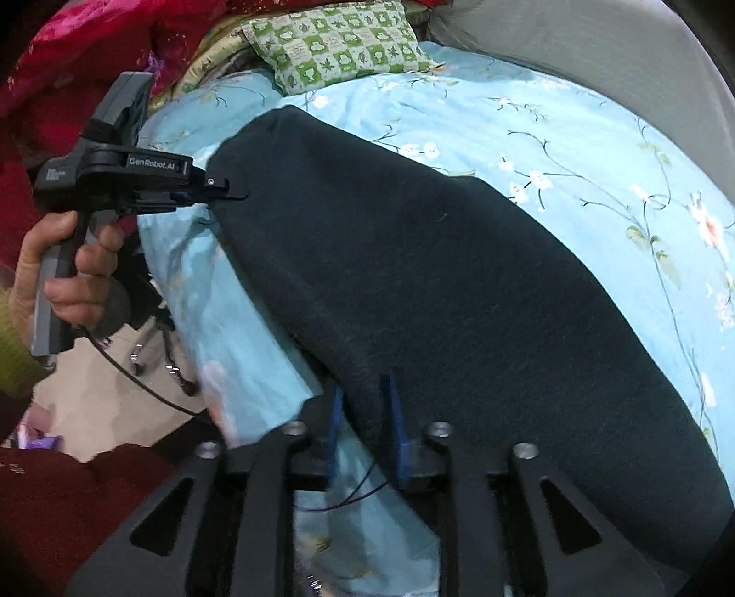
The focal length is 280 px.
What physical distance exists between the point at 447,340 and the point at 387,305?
0.035 metres

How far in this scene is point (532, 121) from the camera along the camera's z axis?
0.905ft

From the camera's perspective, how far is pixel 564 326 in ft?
0.393

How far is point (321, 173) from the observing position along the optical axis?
20.6 cm

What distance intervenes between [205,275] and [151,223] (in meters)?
0.154

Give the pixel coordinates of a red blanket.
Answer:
[69,51]

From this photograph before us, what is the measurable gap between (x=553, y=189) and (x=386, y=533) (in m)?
0.288

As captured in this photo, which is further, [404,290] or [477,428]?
[404,290]

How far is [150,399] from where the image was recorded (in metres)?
0.940

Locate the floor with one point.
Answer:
[101, 404]

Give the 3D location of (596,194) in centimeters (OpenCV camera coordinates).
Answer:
(23.2, -11.2, 19.6)

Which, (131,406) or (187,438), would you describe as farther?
(131,406)

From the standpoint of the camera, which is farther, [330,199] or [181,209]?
[181,209]

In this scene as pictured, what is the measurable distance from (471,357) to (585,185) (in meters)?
0.243

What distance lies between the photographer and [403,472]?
0.066 m

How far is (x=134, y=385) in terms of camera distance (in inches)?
38.54

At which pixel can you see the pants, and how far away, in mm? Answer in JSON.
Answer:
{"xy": [436, 284], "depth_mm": 144}

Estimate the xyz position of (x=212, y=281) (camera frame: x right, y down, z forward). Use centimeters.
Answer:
(-11.6, -1.8, 19.3)

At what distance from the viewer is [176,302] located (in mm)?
197

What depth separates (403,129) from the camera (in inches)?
10.81
